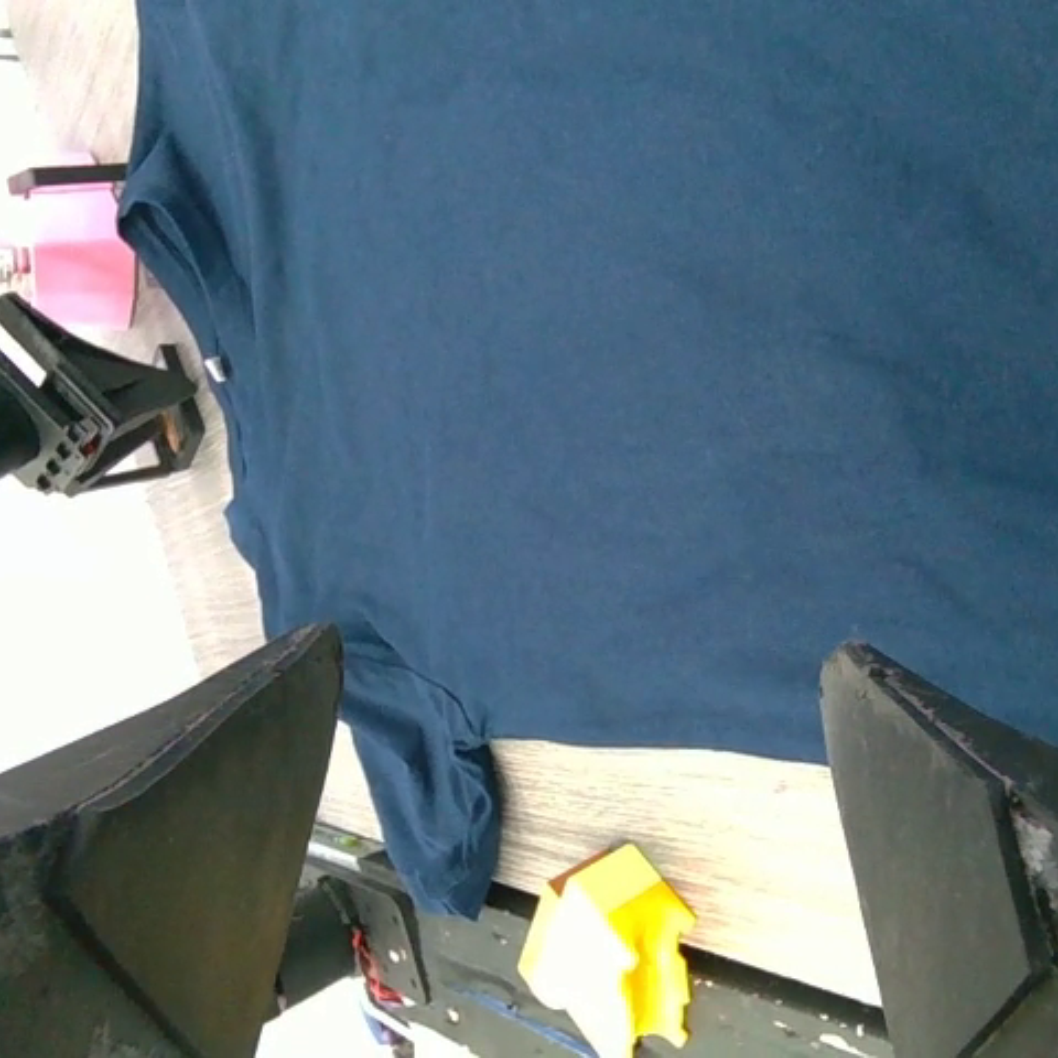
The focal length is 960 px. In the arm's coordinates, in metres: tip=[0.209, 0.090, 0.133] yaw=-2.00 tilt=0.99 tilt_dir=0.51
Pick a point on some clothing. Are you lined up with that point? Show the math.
Clothing: pixel (937, 329)
Spot straight below the gripper: (983, 491)
Gap right in the picture ≈ -0.016 m
Gap up in the picture ≈ 0.035 m
Picture right, in the arm's axes = (cos(yaw), sin(yaw)) = (cos(-2.00), sin(-2.00)) = (-0.416, -0.909)
Picture up, in the arm's axes = (-sin(yaw), cos(yaw)) = (0.909, -0.416)
Move = gap right × picture right + gap up × picture up = -0.016 × (-0.416, -0.909) + 0.035 × (0.909, -0.416) = (0.038, 0.000) m
Target = tip + move = (0.209, 0.090) + (0.038, 0.000) = (0.247, 0.090) m
Distance to move = √(0.038² + 0.000²) = 0.038 m
Lined up (within 0.02 m)? 0.038 ≥ 0.02, so no
